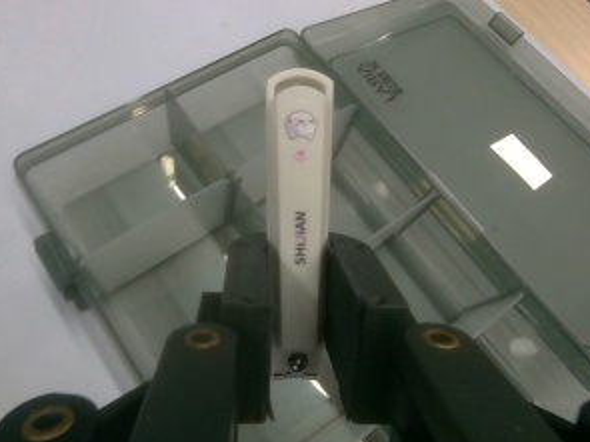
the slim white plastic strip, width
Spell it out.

one centimetre

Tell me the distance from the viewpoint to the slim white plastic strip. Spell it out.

eight centimetres

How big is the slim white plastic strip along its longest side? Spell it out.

six centimetres

